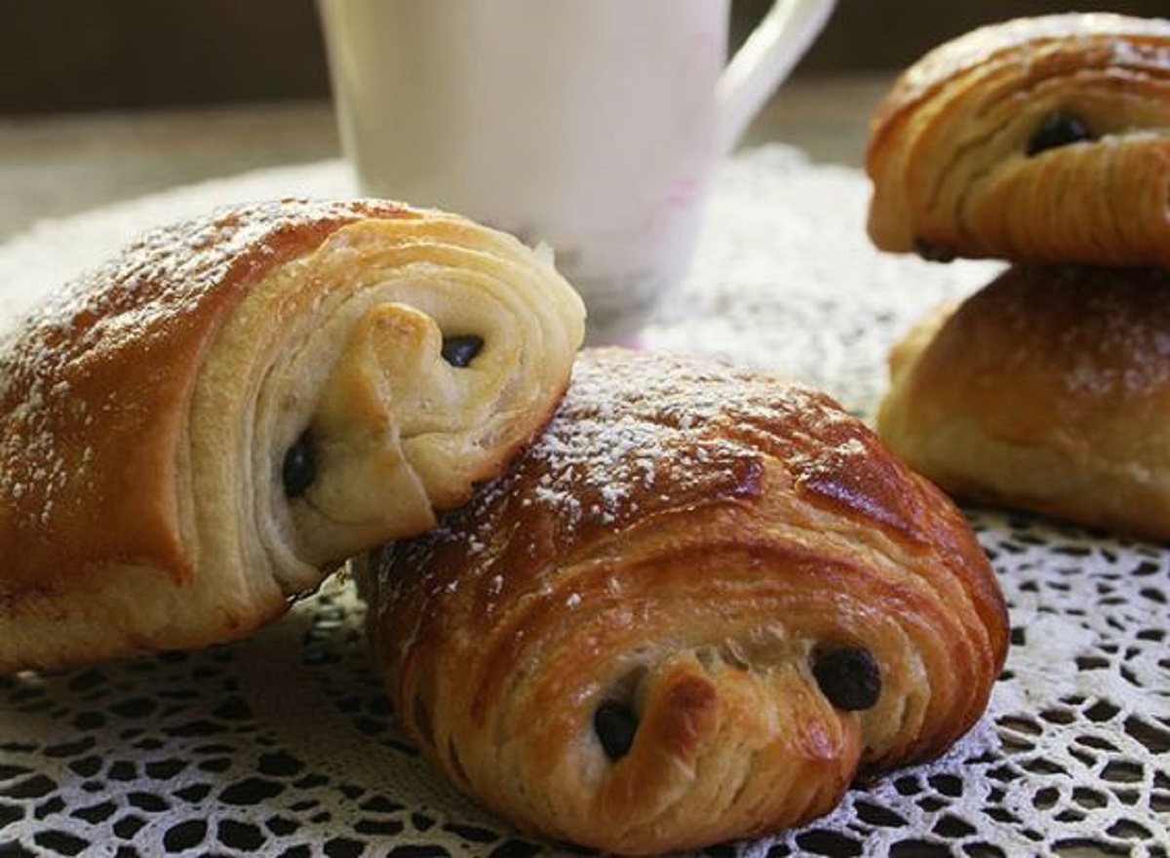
The breadth of the chocolate croissant pastry @ (684,612) is about 0.080 metres.
In this image, the depth of the chocolate croissant pastry @ (684,612) is roughly 0.313 metres.
